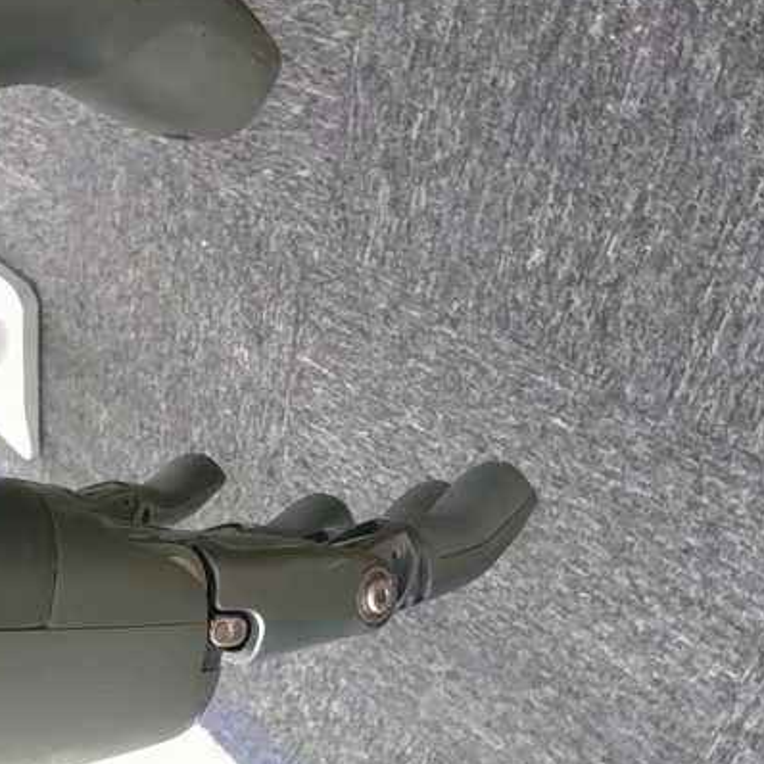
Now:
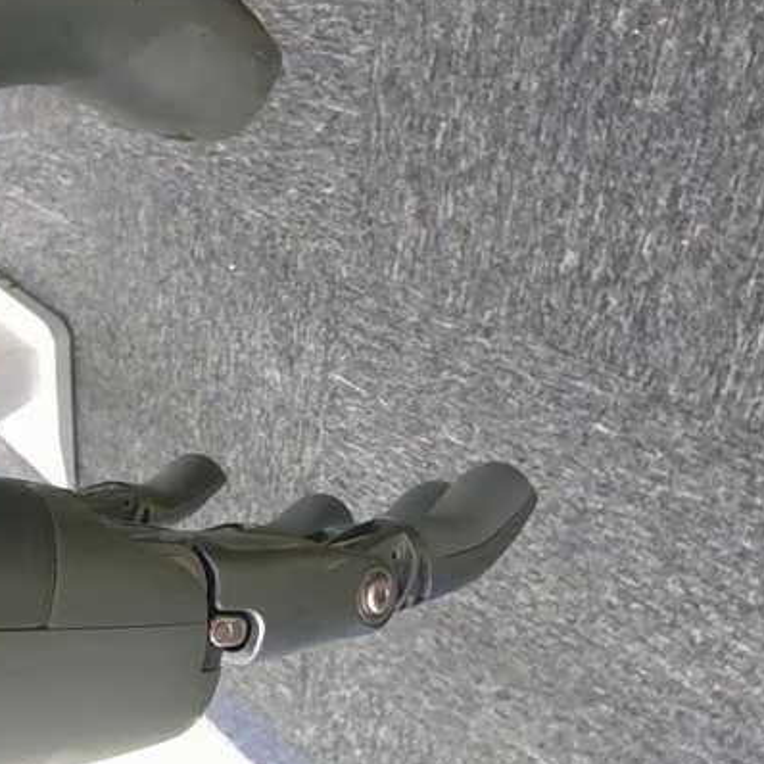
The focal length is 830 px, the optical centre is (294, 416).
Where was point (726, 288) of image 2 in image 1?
[685, 294]
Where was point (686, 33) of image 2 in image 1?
[659, 42]
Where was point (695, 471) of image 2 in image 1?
[647, 468]
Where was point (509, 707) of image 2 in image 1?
[458, 686]
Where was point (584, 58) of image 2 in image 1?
[560, 59]
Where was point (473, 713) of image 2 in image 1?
[423, 690]
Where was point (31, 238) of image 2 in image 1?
[1, 202]
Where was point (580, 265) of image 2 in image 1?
[547, 263]
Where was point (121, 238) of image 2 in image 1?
[94, 208]
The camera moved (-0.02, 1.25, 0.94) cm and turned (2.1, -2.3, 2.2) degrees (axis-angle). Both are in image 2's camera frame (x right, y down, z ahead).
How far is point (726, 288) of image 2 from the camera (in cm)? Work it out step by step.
Same point in image 1: (685, 294)
Lens distortion: small
With the camera's turn undone = (685, 294) rotated by (-2.1, 2.3, -2.2) degrees = (720, 307)
Shift in y = 307 - 288 = 19 px
Pixels from centre = 307 - 416 = -109 px
Depth = (focal length · move down - pixels from centre · move ahead) / shift = (830 · 1.25 - (-109) · 0.94) / 19 = (1037.5 - (-102.46)) / 19 = 1139.96 / 19 = 60.0 cm
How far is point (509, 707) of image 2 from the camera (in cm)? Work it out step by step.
Same point in image 1: (458, 686)
Lens distortion: small
With the camera's turn undone = (458, 686) rotated by (-2.1, 2.3, -2.2) degrees = (506, 715)
Shift in y = 715 - 707 = 8 px, too small to triangulate
Depth by eye ≈ 86.8 cm
